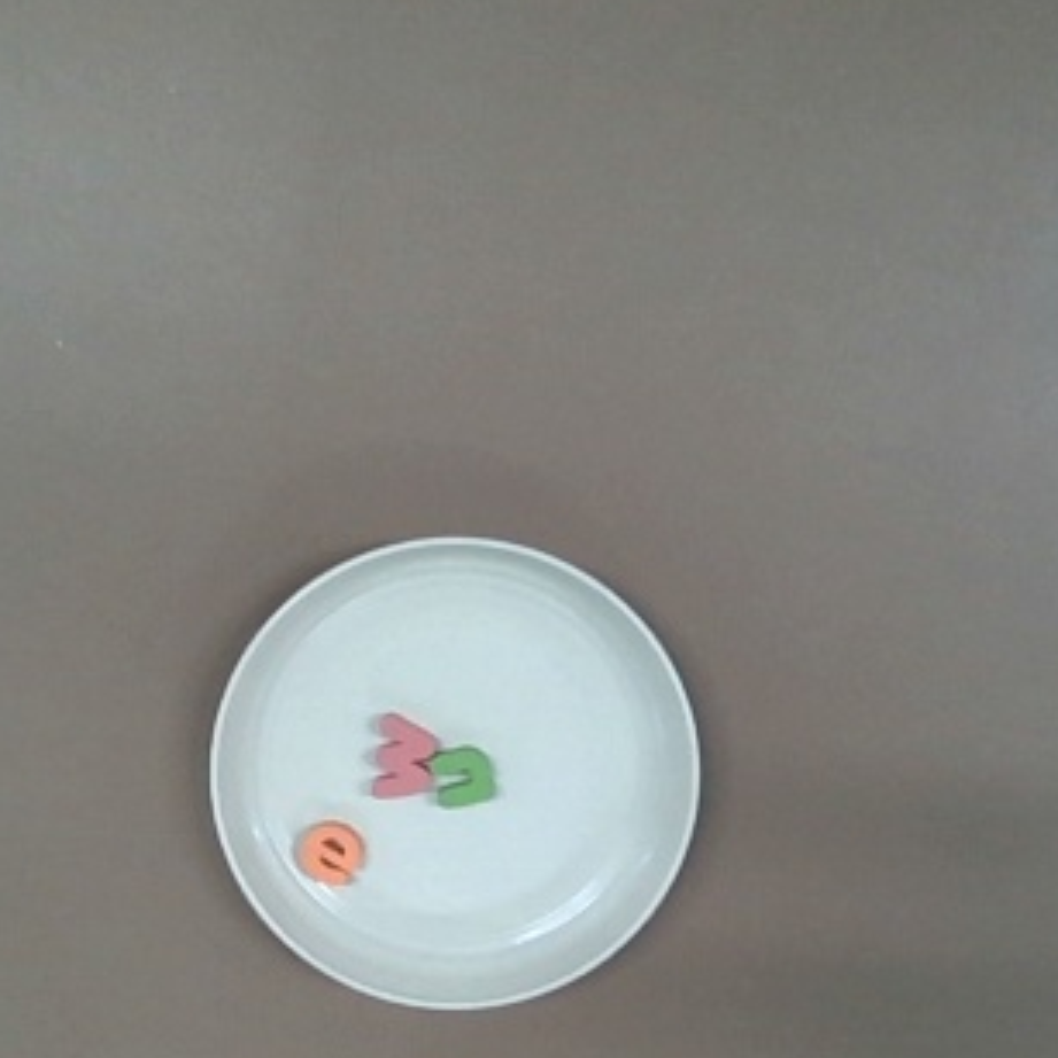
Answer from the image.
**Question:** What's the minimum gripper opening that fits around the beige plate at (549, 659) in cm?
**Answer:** roughly 20.0 centimeters

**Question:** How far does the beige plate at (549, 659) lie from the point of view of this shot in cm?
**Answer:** roughly 54.8 centimeters

